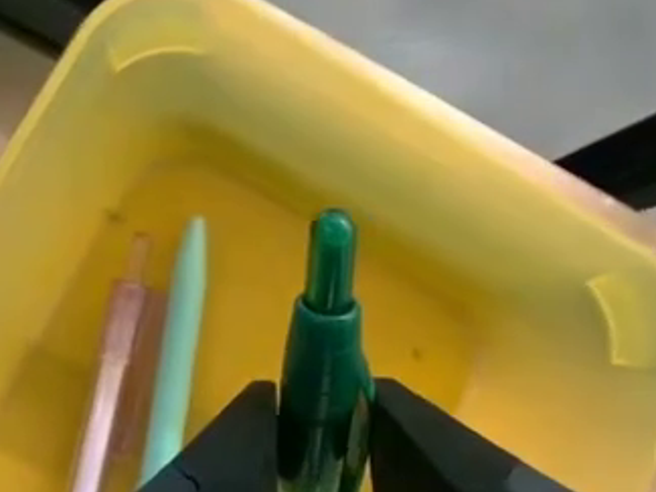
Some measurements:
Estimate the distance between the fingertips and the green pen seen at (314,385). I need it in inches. 0.7 in
